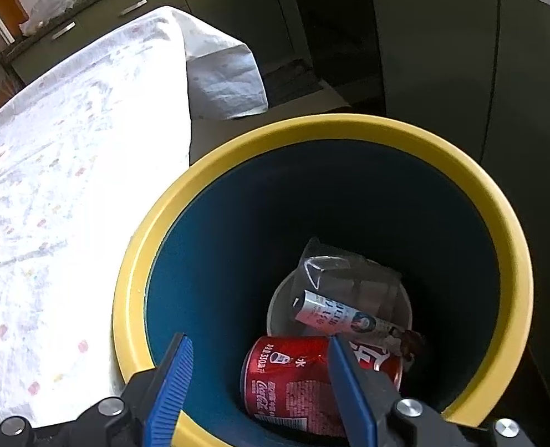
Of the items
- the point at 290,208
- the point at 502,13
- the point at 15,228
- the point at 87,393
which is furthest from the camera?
the point at 502,13

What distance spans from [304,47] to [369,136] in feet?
4.498

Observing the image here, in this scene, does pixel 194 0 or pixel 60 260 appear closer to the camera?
pixel 60 260

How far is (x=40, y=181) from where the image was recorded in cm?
21.8

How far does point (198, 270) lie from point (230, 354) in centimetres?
7.6

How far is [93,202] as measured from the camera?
178 millimetres

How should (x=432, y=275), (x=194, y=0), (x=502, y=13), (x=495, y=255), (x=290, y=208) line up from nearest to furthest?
(x=495, y=255) < (x=432, y=275) < (x=290, y=208) < (x=502, y=13) < (x=194, y=0)

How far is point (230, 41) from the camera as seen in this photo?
43.9 centimetres

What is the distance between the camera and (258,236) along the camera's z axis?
28.2 centimetres

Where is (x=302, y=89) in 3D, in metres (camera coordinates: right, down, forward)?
(0.125, -0.599, 1.436)

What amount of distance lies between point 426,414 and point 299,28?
1.530 meters

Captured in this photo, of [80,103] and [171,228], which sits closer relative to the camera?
[171,228]

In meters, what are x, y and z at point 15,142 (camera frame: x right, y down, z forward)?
(-0.303, -0.106, 0.311)

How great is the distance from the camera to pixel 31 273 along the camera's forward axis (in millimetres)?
155

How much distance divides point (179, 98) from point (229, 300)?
20.1 cm

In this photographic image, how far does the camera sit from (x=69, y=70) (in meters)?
0.379

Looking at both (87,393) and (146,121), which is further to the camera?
(146,121)

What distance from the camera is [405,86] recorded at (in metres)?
0.742

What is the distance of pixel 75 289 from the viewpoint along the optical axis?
144 mm

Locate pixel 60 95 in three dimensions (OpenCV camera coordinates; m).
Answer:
(-0.267, -0.172, 0.351)

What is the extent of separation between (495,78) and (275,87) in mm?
1185

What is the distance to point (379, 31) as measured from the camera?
724mm

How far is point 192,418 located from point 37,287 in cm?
10.6
